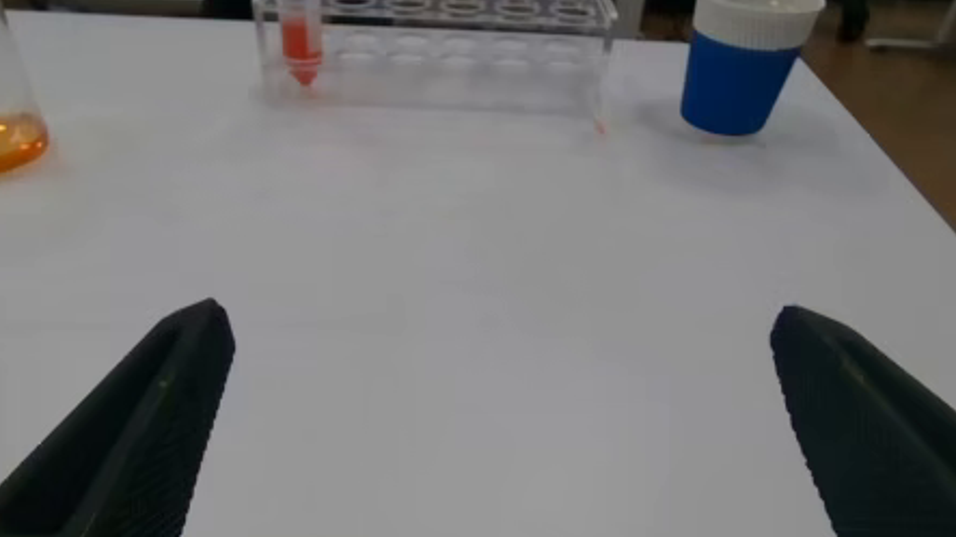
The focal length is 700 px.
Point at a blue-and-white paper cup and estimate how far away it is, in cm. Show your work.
Pixel: (754, 26)
Edges: (691, 48), (792, 62)
Size in the image = sqrt((792 - 691)**2 + (62 - 48)**2) = 102 px
True size ~ 6.3 cm
Distance from the camera = focal length * true size / size in the image = 700 * 6.3 / 102 = 43.2 cm
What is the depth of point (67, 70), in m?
0.54
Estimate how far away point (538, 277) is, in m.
0.37
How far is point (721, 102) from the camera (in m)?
0.47
